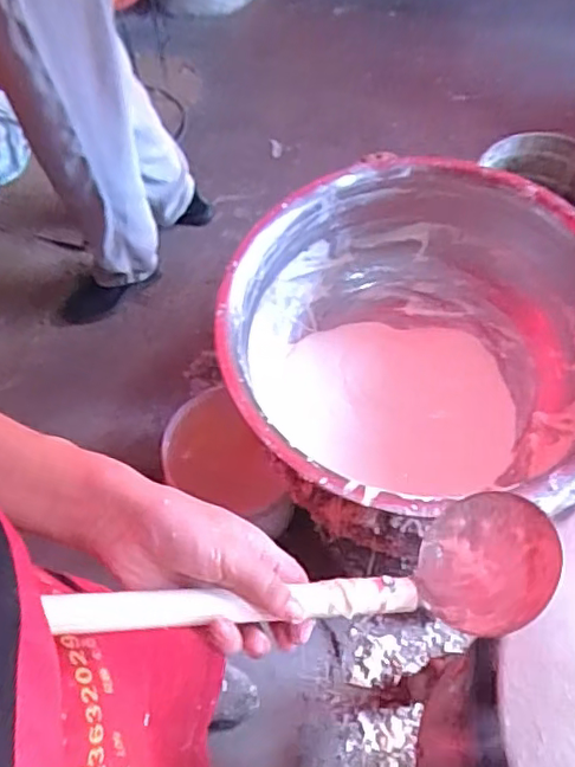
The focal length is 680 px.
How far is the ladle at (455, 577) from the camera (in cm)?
40.9
